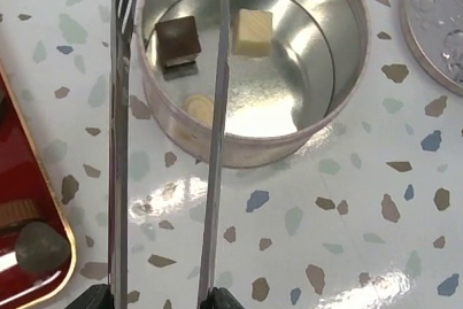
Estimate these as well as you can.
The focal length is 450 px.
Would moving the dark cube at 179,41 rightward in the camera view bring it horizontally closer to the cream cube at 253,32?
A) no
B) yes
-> B) yes
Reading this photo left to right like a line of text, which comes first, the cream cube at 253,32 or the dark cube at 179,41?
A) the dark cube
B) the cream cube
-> A) the dark cube
